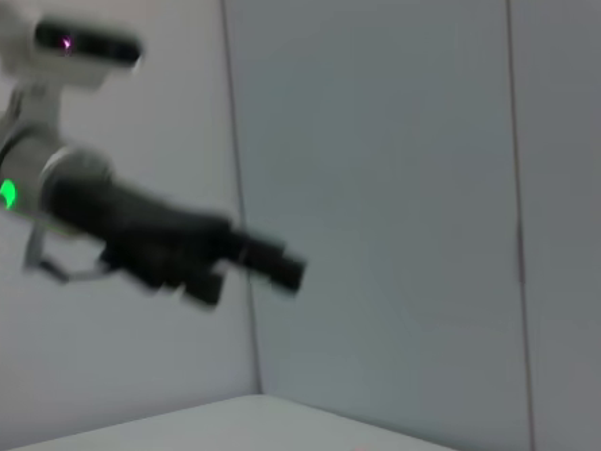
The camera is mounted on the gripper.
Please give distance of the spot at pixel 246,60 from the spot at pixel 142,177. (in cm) 18.1 centimeters
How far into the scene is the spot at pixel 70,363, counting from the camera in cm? 88.3 centimeters
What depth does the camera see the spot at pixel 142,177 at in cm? 93.0 centimeters
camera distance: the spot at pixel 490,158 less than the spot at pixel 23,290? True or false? true
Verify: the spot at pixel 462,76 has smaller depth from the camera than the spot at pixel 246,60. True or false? true
